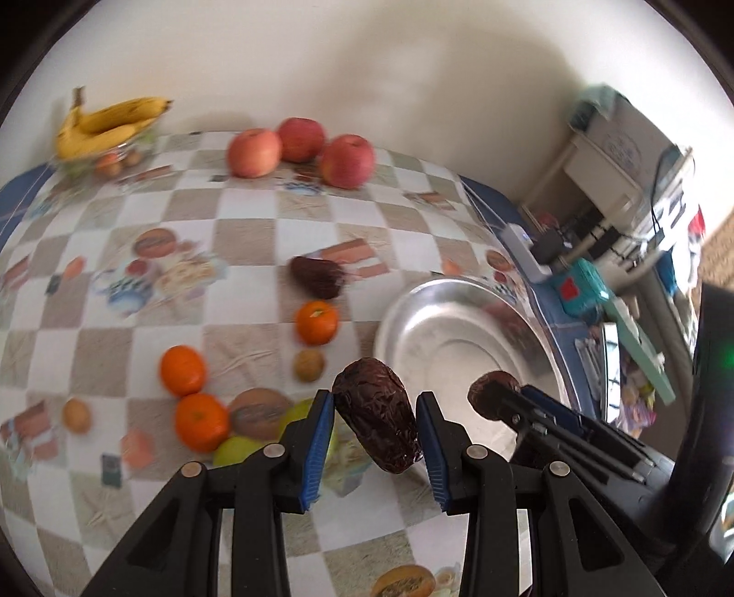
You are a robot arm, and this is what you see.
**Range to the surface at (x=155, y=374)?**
16.4 cm

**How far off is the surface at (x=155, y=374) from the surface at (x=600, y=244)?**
72.2 cm

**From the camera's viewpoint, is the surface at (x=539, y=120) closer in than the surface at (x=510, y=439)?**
No

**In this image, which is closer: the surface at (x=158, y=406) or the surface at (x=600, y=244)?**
The surface at (x=158, y=406)

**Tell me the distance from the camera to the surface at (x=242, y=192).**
28.0 cm

